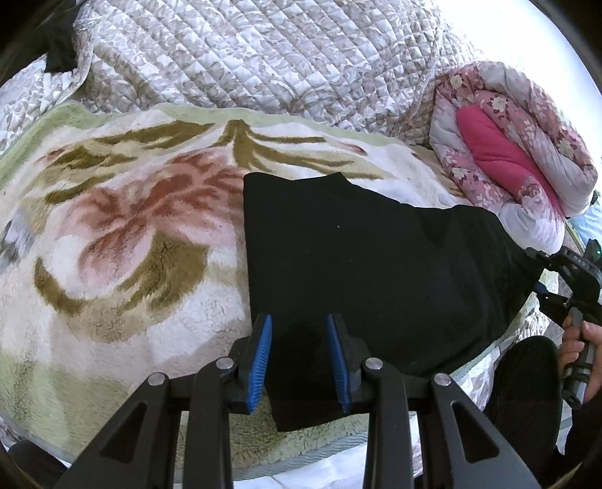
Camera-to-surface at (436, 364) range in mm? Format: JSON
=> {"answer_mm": 137}
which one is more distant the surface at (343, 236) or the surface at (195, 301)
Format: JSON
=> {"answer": "surface at (343, 236)"}
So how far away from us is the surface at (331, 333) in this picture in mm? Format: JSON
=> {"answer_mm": 103}
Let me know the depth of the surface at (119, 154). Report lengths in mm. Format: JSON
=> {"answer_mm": 190}
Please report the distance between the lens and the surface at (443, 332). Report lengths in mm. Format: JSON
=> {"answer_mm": 151}
